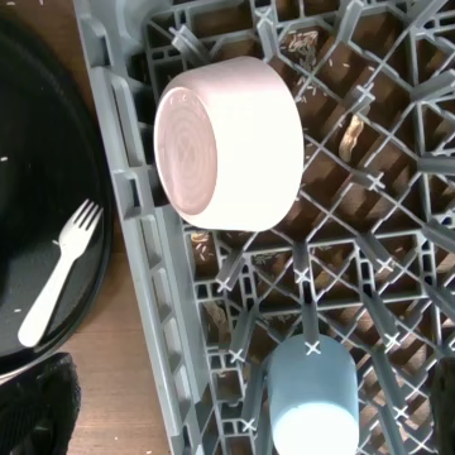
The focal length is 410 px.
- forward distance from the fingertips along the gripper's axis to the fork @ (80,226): 26.3 centimeters
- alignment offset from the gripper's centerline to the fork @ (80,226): Left by 15.4 centimeters / down by 8.2 centimeters
